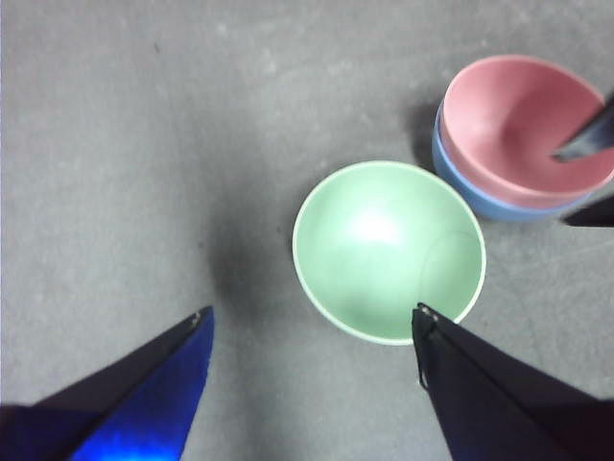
Q: fingertips to the green bowl at x=387, y=239 under 0.64m? Yes or no?
A: Yes
Q: Looking at the image, is the blue bowl at x=483, y=204 situated on the gripper's left or right?
A: Right
Q: Looking down the gripper's axis, how far ahead of the tips is the blue bowl at x=483, y=204, in metres?
A: Roughly 0.243m
